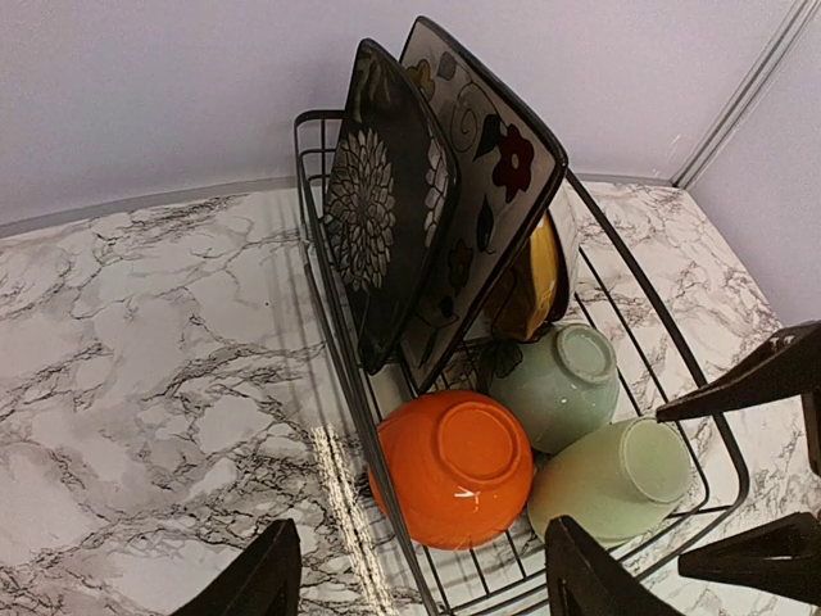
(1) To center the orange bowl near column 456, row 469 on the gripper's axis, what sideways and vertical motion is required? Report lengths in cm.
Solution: 2.0 to the right, 9.2 down
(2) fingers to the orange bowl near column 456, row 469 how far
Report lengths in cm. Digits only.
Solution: 15.4
